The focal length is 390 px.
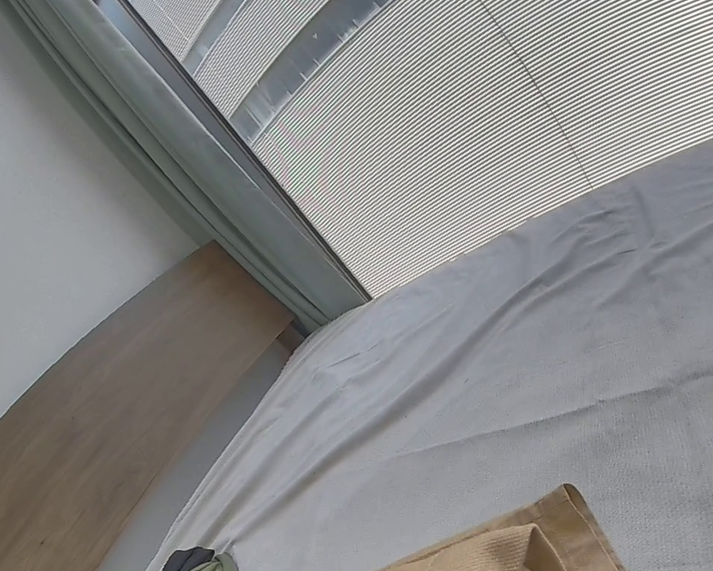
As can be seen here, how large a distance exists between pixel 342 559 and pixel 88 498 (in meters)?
0.784

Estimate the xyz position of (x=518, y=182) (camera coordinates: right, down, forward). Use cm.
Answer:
(40.8, -28.5, 97.3)

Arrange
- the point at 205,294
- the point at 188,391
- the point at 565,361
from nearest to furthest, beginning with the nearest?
the point at 565,361 → the point at 188,391 → the point at 205,294

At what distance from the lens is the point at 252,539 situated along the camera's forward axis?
1.636ft

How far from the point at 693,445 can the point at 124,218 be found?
1501 mm

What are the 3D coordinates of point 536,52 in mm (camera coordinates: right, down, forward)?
(383, -570, 820)

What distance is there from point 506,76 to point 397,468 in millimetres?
913

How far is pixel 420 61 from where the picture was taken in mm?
955

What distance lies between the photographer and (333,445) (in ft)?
1.794

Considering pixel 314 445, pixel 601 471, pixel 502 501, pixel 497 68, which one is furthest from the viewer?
pixel 497 68

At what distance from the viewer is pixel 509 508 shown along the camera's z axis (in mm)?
251

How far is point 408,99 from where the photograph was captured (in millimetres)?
1012

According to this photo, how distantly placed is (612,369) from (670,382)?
0.203 ft

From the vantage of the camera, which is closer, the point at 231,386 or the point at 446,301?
the point at 446,301

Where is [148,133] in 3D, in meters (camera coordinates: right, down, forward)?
(-0.658, -0.498, 1.204)

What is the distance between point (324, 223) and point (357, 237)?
12.4cm

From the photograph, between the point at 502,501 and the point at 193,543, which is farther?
the point at 193,543

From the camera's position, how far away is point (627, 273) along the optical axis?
411mm

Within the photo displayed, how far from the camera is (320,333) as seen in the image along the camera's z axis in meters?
1.257

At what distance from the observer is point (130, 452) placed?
87.6 cm

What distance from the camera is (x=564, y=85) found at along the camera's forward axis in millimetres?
822

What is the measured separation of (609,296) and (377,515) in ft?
1.194

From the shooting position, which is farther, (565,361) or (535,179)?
(535,179)
